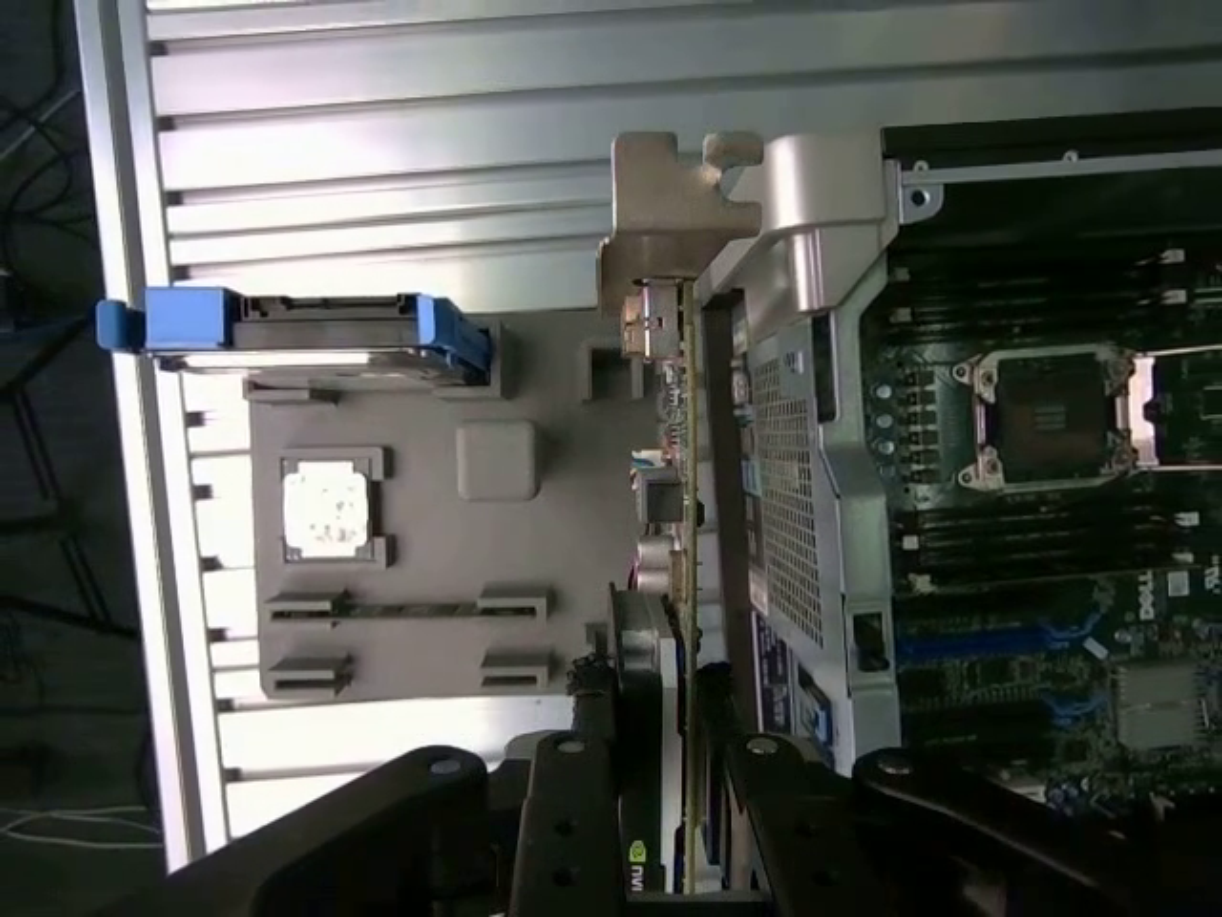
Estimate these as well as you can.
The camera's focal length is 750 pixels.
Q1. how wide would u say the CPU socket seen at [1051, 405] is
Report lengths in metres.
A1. 0.081 metres

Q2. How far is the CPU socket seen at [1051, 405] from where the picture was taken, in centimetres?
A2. 39.5 centimetres

